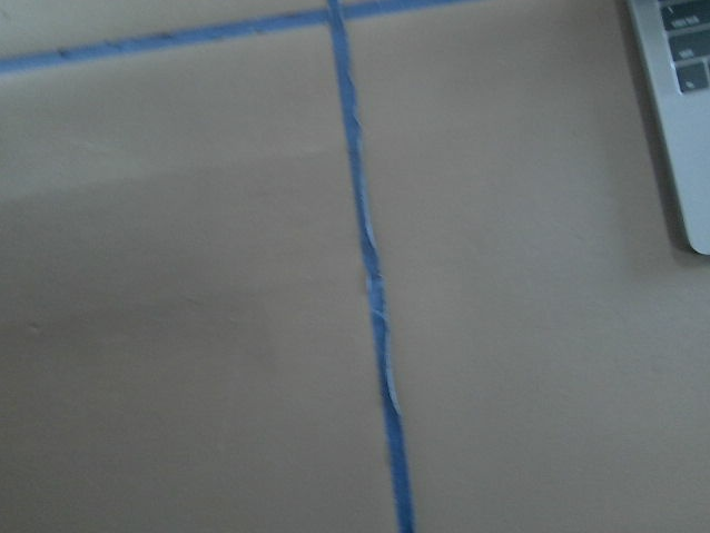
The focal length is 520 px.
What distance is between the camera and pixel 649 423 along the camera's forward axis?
0.300 m

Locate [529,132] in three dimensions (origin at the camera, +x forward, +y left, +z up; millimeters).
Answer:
(311, -105, 80)

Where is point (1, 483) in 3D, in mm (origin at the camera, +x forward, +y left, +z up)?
(299, 206, -127)

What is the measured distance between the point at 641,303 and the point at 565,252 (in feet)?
0.175

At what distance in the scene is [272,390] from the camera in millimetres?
302

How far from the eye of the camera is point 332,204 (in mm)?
309

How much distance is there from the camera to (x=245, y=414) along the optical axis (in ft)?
0.989

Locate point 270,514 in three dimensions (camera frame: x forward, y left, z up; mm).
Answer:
(298, 48, -143)

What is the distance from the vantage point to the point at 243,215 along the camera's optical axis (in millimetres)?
309

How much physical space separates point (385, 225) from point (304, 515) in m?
0.175

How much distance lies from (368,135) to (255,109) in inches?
2.77

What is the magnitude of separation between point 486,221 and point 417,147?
0.199ft

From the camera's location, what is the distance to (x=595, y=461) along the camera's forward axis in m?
0.299

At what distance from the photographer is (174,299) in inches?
12.05

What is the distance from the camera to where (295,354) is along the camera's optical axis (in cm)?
30.4

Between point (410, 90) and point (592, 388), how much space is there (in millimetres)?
207

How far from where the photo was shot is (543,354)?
11.92 inches

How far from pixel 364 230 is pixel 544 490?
0.183m
